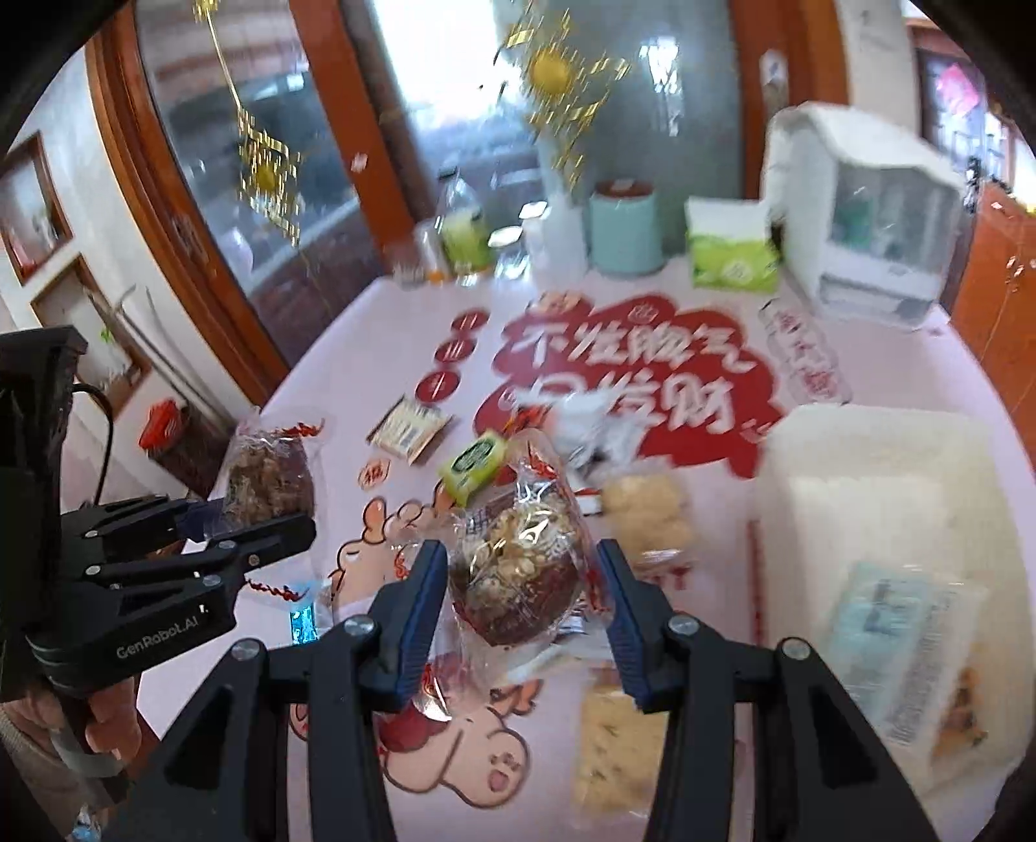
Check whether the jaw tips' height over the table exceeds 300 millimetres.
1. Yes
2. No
2. No
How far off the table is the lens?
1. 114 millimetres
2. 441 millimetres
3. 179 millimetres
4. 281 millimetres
4. 281 millimetres
